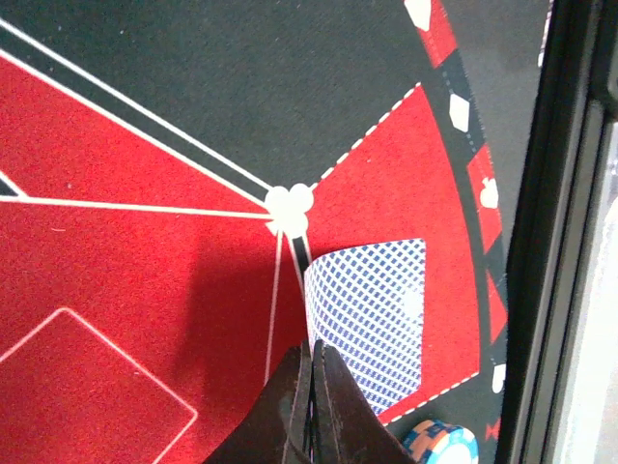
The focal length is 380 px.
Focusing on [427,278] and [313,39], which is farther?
[427,278]

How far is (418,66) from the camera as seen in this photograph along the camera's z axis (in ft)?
0.445

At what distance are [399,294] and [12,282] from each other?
0.113m

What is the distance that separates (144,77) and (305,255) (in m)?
0.063

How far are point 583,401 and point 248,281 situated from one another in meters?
0.283

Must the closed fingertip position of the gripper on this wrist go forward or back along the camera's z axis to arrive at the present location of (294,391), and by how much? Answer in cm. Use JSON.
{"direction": "back", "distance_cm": 2.9}

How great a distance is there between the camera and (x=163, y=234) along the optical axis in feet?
0.300

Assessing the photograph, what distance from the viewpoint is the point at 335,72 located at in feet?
0.378

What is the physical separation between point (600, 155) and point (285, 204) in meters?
0.238

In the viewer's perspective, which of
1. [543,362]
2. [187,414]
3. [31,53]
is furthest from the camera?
[543,362]

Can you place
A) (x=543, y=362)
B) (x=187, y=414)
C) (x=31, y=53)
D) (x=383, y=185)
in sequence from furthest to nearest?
(x=543, y=362)
(x=383, y=185)
(x=187, y=414)
(x=31, y=53)

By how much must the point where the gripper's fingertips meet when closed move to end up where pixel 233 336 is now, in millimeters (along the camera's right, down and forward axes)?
(-22, -5, 9)

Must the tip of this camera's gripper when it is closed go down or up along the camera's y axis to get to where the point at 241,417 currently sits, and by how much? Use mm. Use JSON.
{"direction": "down", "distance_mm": 20}

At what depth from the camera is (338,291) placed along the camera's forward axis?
0.403 feet

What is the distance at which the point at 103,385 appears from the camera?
0.087 metres

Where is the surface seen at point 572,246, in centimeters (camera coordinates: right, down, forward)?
(16.1, 0.8, 23.0)

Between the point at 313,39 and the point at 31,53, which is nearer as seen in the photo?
the point at 31,53

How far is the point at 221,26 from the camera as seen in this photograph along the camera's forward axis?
0.094m

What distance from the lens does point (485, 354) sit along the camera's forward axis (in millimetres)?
182

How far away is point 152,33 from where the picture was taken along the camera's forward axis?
0.085 metres

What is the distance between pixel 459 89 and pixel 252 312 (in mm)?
118

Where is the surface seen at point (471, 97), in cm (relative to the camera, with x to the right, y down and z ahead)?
(6.7, -5.7, 15.6)

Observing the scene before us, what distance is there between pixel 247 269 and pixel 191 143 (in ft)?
0.119

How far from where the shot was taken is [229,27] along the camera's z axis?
95 millimetres

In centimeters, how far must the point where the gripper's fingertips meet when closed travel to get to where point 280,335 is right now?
2.1

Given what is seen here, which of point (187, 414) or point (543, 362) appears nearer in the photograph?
point (187, 414)

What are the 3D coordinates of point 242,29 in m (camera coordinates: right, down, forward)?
(-0.017, -0.053, 0.097)
